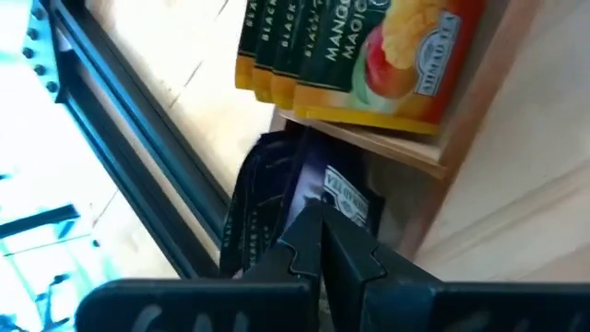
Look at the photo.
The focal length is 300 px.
Need depth of the point at (78, 95) from the camera. Reply in plain English.
Answer:
Roughly 10 inches from the viewpoint.
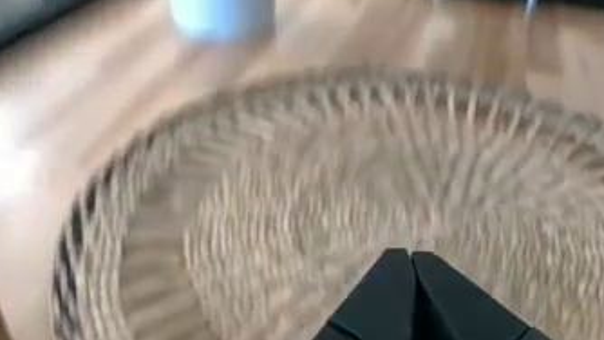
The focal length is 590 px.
Need depth of the point at (232, 308) from the camera. Reply in plain English.
Answer:
Roughly 11 inches from the viewpoint.
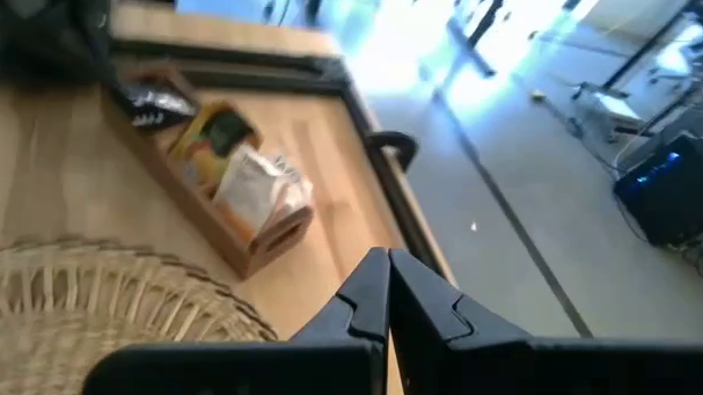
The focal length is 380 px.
Need depth of the point at (591, 301) from the camera. Reply in plain English.
Answer:
Roughly 67 inches from the viewpoint.
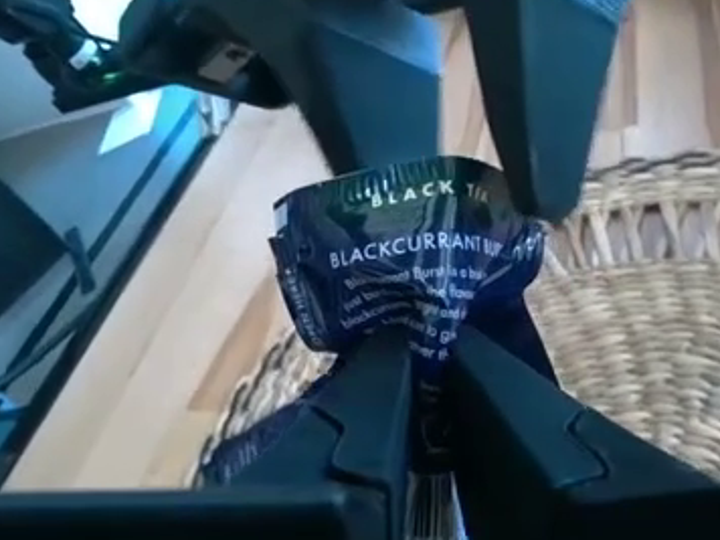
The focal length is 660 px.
Need depth of the point at (356, 209) from the camera. Reply in plain English.
Answer:
Roughly 4 inches from the viewpoint.
